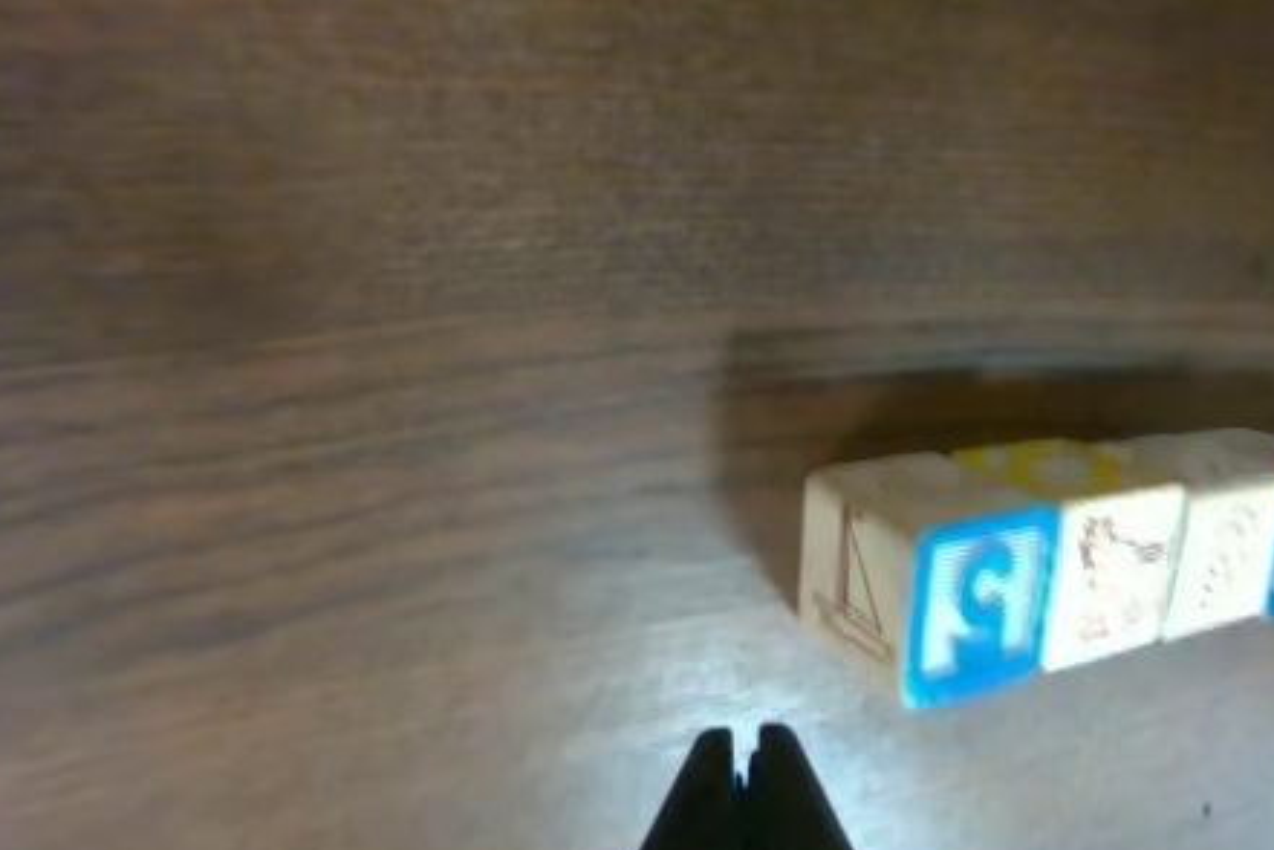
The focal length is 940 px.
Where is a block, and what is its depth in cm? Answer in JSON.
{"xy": [928, 542], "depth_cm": 13.7}
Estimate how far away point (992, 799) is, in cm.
21.1
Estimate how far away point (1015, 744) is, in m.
0.209
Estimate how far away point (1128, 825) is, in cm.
24.2
